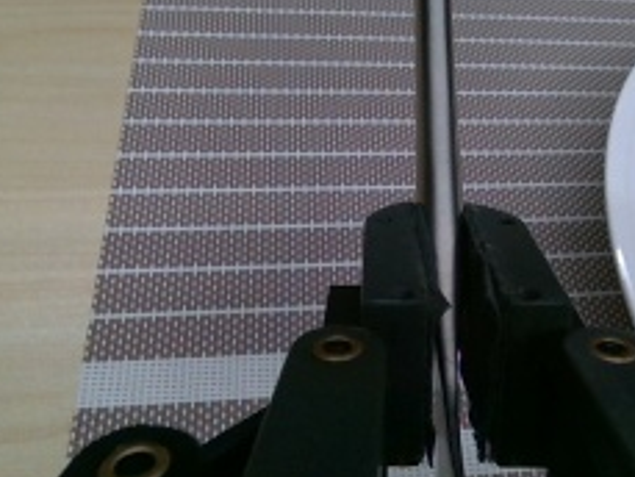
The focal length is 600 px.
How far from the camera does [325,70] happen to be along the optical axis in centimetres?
20.6

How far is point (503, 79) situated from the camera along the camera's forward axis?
0.207 m

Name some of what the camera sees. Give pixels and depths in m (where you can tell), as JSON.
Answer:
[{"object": "striped placemat", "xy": [262, 103], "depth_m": 0.198}, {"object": "thin metal knife", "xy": [433, 62]}]

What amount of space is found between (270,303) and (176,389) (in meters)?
0.032

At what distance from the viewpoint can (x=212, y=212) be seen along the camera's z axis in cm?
17.8

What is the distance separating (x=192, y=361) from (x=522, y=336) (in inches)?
4.02

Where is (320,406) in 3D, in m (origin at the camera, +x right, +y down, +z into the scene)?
(0.000, 0.017, 0.062)

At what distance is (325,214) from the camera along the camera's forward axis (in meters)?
0.179

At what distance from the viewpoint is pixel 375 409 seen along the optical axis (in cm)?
6.1

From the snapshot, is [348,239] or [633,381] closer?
[633,381]

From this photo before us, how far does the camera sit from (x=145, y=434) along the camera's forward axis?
6.4 centimetres

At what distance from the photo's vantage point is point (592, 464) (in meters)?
0.064

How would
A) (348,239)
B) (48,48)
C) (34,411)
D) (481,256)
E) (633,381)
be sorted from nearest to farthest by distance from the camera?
1. (633,381)
2. (481,256)
3. (34,411)
4. (348,239)
5. (48,48)

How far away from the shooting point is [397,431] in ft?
0.263

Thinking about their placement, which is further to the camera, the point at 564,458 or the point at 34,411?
the point at 34,411

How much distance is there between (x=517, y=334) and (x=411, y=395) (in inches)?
0.63

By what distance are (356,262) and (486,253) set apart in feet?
0.281

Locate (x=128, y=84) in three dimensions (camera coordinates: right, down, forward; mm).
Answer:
(-60, -49, 201)
